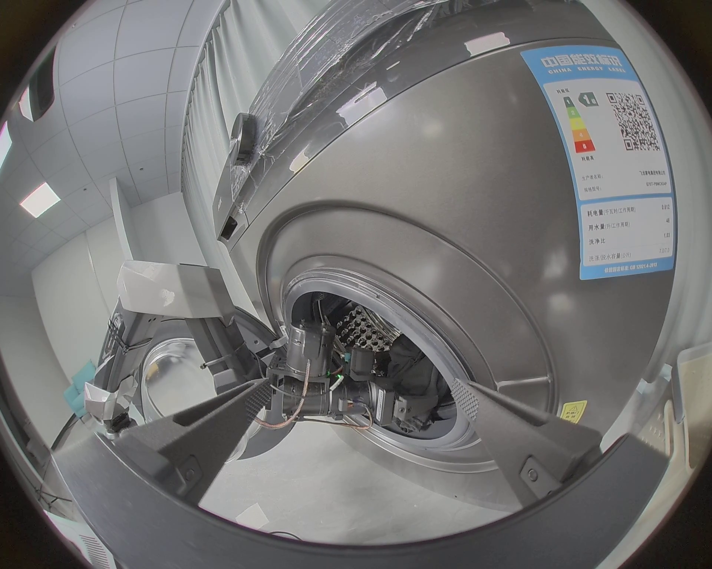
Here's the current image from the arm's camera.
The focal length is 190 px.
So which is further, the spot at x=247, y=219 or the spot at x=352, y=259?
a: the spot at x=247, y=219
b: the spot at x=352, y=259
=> a: the spot at x=247, y=219
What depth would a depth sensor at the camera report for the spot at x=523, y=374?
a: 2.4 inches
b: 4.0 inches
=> b: 4.0 inches
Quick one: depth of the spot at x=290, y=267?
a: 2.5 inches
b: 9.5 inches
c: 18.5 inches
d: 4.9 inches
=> b: 9.5 inches
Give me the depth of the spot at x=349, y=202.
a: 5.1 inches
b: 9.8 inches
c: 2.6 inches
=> a: 5.1 inches
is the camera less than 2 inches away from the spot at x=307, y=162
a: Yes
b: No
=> b: No
